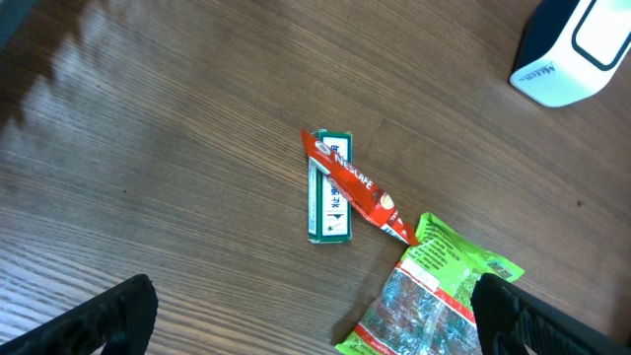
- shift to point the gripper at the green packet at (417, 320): right by 10 centimeters, down by 19 centimeters
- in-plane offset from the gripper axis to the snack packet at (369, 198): right by 5 centimeters, down by 7 centimeters
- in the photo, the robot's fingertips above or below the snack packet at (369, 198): below
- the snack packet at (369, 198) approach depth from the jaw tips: 18 centimeters
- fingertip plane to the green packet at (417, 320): 15 centimeters
